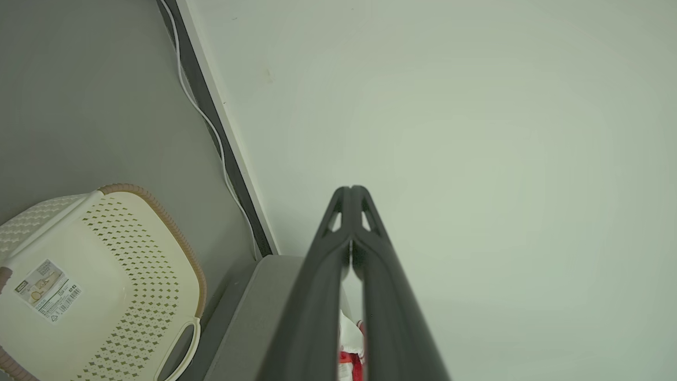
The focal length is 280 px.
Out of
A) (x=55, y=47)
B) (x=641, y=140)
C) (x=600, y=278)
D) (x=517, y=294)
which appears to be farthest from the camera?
(x=517, y=294)

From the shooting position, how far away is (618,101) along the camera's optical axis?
1.606 feet

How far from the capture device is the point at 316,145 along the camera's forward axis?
2.212 feet

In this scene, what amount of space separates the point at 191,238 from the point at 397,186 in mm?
501

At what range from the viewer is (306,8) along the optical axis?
482mm

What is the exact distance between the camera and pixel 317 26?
0.498 meters

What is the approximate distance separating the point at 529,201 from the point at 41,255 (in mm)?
913

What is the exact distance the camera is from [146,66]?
0.513 meters

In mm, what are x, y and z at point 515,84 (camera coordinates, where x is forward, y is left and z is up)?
(511, -332, 198)

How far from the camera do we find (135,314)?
1.422 ft

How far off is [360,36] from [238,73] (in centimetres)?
26.7

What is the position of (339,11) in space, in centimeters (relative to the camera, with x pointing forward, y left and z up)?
(47.7, -0.2, 31.4)

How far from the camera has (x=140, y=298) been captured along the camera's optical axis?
449 millimetres

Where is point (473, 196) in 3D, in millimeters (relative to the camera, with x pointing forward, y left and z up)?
(697, -334, -15)

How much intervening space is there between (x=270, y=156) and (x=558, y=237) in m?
0.741

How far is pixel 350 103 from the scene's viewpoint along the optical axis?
0.592 meters

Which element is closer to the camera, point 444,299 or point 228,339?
point 228,339

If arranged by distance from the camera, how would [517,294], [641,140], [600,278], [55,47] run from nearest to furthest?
1. [55,47]
2. [641,140]
3. [600,278]
4. [517,294]

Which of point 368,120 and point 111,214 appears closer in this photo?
point 111,214

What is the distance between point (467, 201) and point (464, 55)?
35.9 cm

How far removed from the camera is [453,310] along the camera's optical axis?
2.946 ft

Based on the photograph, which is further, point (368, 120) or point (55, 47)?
point (368, 120)

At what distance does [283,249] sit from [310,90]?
1.835 feet
